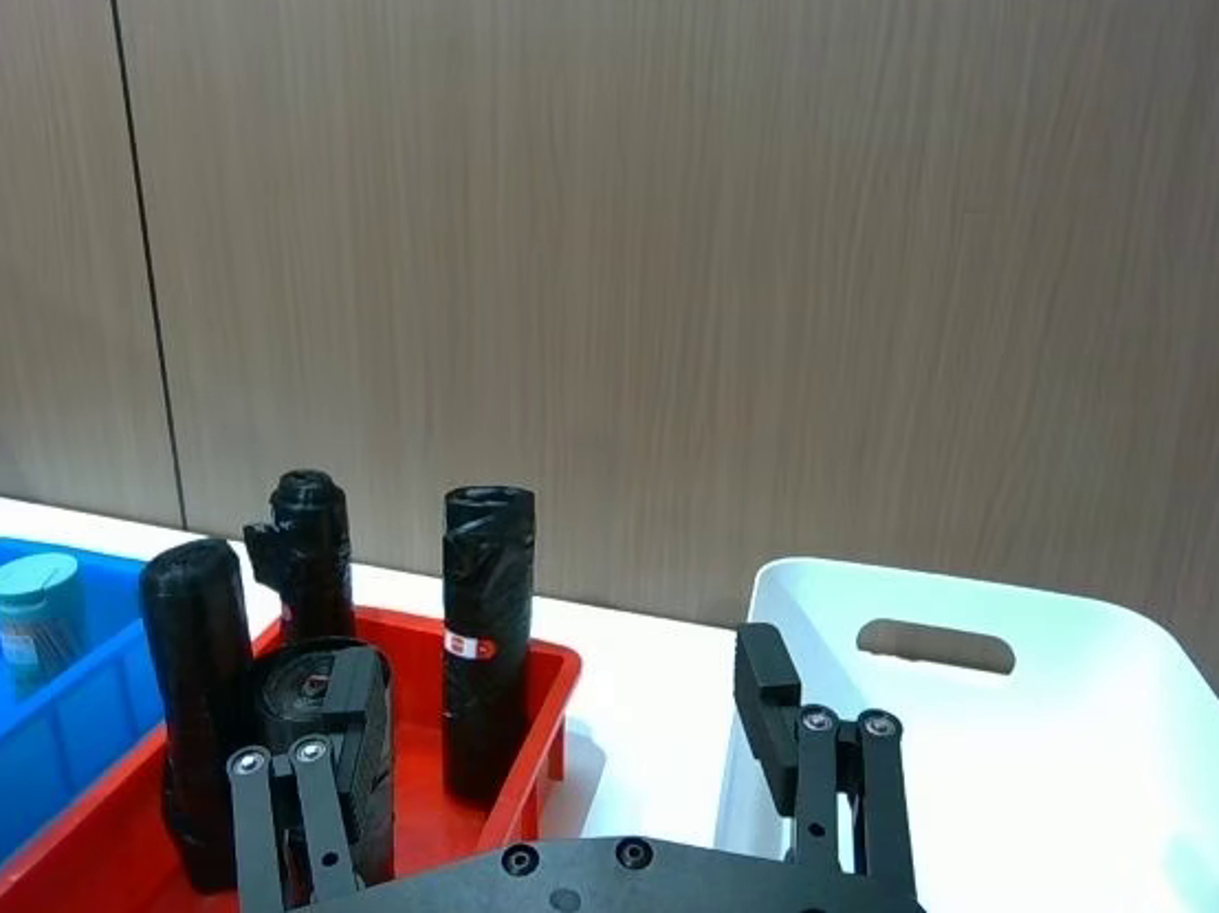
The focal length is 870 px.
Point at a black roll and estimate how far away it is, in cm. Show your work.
Position in the image: (487, 544)
Edges: (488, 487), (488, 801)
Apparent size = 801 - 487 = 314 px
True size ≈ 16.3 cm
Depth = focal length · true size / apparent size = 870 · 16.3 / 314 = 45.2 cm
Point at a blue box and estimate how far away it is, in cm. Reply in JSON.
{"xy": [18, 757], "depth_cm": 41.2}
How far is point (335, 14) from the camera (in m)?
0.573
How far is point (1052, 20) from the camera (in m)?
0.451
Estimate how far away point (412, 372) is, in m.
0.635
